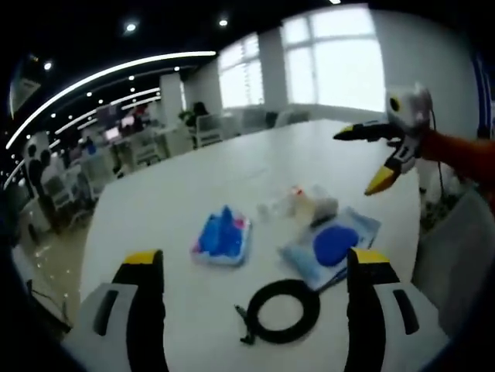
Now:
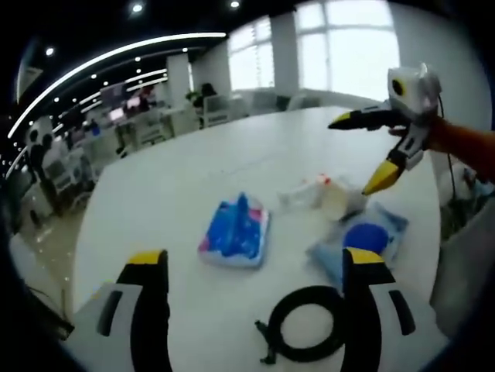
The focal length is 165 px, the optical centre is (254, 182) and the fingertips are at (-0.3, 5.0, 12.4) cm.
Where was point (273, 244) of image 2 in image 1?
[252, 246]
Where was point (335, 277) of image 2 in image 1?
[305, 272]
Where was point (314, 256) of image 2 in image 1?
[286, 256]
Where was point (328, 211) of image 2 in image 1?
[300, 218]
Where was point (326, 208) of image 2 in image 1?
[298, 216]
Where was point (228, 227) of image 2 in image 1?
[215, 234]
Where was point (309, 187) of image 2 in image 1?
[283, 198]
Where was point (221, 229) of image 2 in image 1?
[210, 235]
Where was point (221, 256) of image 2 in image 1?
[209, 256]
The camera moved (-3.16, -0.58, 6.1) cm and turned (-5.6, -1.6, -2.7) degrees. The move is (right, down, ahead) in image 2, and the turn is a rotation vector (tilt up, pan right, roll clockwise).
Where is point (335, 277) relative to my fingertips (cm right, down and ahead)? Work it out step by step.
Match in image 1: (305, 272)
Lens distortion: too large to triangulate
Depth by eye ~ 17.8 cm
Right of the camera ~ 11.1 cm
Down from the camera ~ 12.9 cm
From the fingertips = (right, down, depth) - fingertips = (11.1, 12.9, 17.8) - (-0.3, 5.0, 12.4) = (11.4, 7.9, 5.4) cm
Between the fingers? no
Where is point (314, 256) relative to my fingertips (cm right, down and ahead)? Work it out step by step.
Match in image 1: (286, 256)
Lens distortion: too large to triangulate
Depth by eye ~ 21.1 cm
Right of the camera ~ 8.7 cm
Down from the camera ~ 10.8 cm
From the fingertips = (right, down, depth) - fingertips = (8.7, 10.8, 21.1) - (-0.3, 5.0, 12.4) = (9.0, 5.8, 8.7) cm
Between the fingers? no
